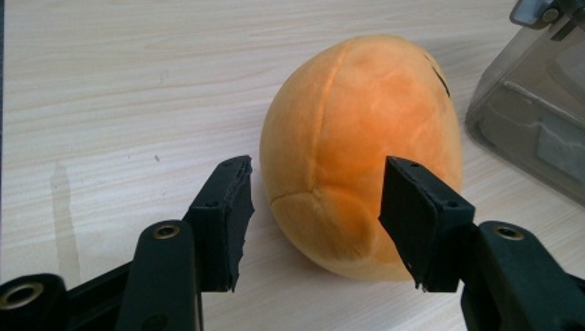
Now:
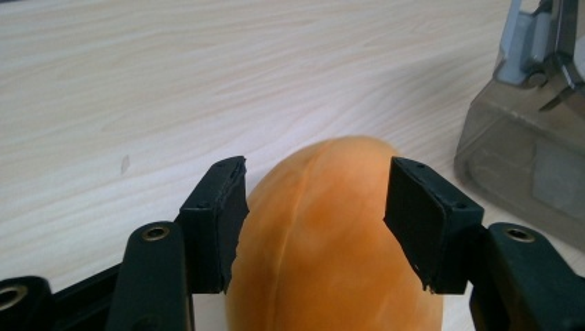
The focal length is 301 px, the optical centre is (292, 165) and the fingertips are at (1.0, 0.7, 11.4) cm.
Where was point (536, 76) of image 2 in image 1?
[549, 11]
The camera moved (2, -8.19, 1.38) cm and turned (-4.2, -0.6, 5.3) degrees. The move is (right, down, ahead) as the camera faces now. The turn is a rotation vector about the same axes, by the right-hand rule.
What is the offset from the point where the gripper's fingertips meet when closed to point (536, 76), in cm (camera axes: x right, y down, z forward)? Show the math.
In image 1: (549, 11)
Lens distortion: small
With the camera's turn undone = (549, 11) rotated by (4.2, 0.6, -5.3) degrees = (549, -45)
Parallax in y = -45 - 76 = -121 px
Pixels from centre = -45 - 165 = -210 px
Depth = (focal length × move down - pixels from centre × move ahead) / parallax = (301 × (-8.19) - (-210) × 1.38) / (-121) = (-2465.19 - (-289.8)) / (-121) = -2175.39 / (-121) = 18.0 cm
Right of the camera ≈ 14.8 cm
Down from the camera ≈ -5.4 cm
From the fingertips = (right, down, depth) - fingertips = (14.8, -5.4, 18.0) - (1.0, 0.7, 11.4) = (13.8, -6.1, 6.6) cm
Is that point where the fingertips would close? no
